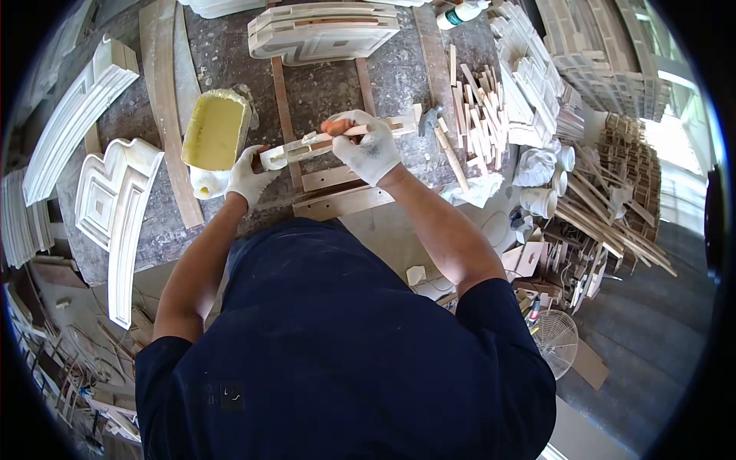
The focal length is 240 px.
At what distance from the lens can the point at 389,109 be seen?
642mm

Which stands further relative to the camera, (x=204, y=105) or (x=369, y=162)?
(x=204, y=105)

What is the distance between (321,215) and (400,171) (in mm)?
339

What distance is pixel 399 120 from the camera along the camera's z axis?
17.78 inches

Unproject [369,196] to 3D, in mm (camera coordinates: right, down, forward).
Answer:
(23, -78, 657)

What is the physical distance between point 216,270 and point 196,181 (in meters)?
0.23

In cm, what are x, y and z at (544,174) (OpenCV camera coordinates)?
(179.6, -49.3, 177.1)

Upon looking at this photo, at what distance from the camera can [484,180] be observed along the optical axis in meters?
1.26

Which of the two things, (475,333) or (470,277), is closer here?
(475,333)

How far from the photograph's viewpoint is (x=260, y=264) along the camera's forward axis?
1.023 feet

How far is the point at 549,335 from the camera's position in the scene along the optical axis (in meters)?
1.32

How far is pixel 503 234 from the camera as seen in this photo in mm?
2207

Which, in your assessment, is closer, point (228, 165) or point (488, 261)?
point (488, 261)

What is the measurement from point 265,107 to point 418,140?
46.6 cm

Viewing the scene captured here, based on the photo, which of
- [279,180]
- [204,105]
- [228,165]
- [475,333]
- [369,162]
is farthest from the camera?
[279,180]

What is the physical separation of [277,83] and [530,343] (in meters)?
0.71

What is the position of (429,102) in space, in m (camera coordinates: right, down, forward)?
(0.221, -0.400, 0.677)

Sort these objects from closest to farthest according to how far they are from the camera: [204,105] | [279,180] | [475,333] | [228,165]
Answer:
1. [475,333]
2. [204,105]
3. [228,165]
4. [279,180]

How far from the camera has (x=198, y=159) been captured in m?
0.46

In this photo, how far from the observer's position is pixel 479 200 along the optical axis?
1289 millimetres

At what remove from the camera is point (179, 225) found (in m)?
0.51

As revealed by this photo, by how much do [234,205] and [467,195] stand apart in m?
1.30

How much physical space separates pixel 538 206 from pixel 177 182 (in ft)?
8.68
